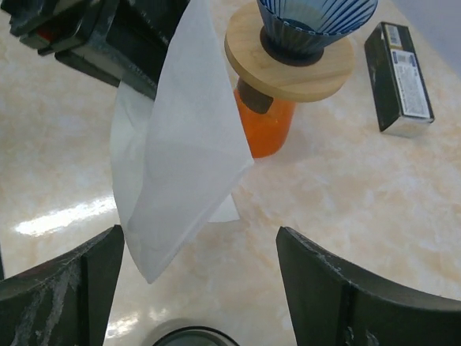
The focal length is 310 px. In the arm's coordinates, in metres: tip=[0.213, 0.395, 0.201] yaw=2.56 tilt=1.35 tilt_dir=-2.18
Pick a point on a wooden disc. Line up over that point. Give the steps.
Wooden disc: pixel (311, 83)
Where the gripper would land: (180, 295)
Error right in the picture: about 0.097 m
Error up in the picture: about 0.150 m
Picture right, in the arm's axes = (cos(yaw), sin(yaw)) = (cos(2.56), sin(2.56)) = (-0.836, 0.549)
Picture up, in the arm's axes = (-sin(yaw), cos(yaw)) = (-0.549, -0.836)
Move = error right * picture right + error up * picture up = 0.097 * (-0.836, 0.549) + 0.150 * (-0.549, -0.836) = (-0.163, -0.072) m
Target = tip + move = (0.213, 0.395) + (-0.163, -0.072) = (0.050, 0.323) m
Distance to move = sqrt((-0.163)^2 + (-0.072)^2) = 0.178 m
Lined up already (within 0.02 m)? 0.178 >= 0.02, so no
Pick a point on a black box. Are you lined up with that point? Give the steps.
Black box: pixel (399, 87)
Where the gripper would land: (180, 295)
Error right in the picture: about 0.288 m
Error up in the picture: about 0.271 m
Picture right, in the arm's axes = (cos(yaw), sin(yaw)) = (cos(2.56), sin(2.56)) = (-0.836, 0.549)
Picture up, in the arm's axes = (-sin(yaw), cos(yaw)) = (-0.549, -0.836)
Move = error right * picture right + error up * picture up = 0.288 * (-0.836, 0.549) + 0.271 * (-0.549, -0.836) = (-0.390, -0.068) m
Target = tip + move = (0.213, 0.395) + (-0.390, -0.068) = (-0.177, 0.327) m
Distance to move = sqrt((-0.390)^2 + (-0.068)^2) = 0.396 m
Lined up (within 0.02 m)? 0.396 >= 0.02, so no
